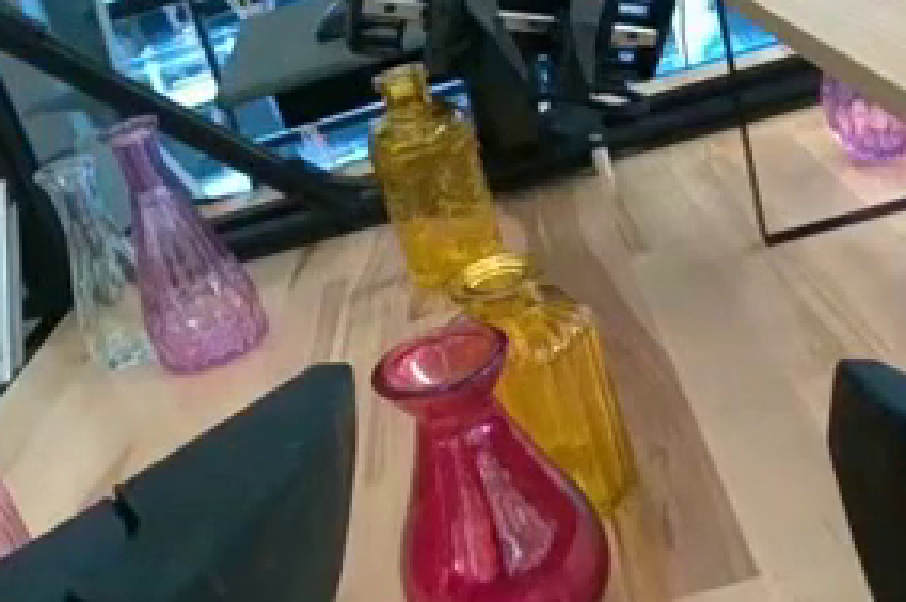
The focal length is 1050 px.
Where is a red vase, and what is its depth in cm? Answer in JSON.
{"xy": [507, 555], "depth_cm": 31.4}
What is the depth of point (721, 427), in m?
0.422
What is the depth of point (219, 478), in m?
0.077
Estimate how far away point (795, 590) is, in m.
0.331
